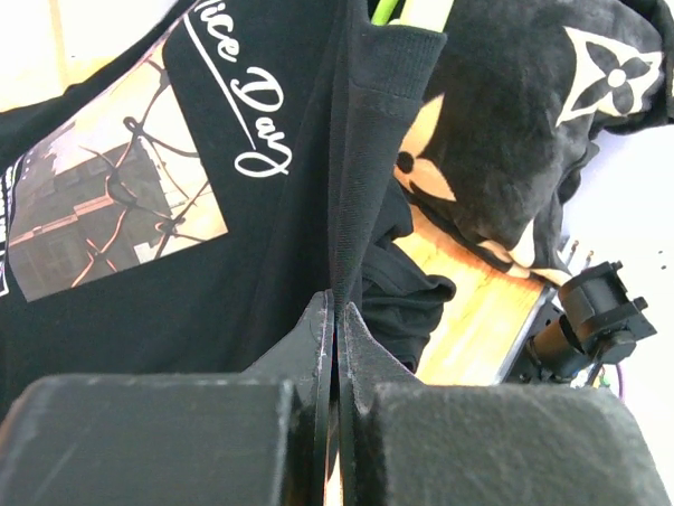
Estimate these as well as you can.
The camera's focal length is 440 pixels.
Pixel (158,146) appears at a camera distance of 24.5 centimeters.
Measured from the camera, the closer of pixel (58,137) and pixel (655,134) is pixel (58,137).
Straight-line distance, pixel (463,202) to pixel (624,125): 22.7 centimeters.
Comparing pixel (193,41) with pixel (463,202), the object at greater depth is pixel (463,202).
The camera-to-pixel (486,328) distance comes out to 54.9 centimeters.
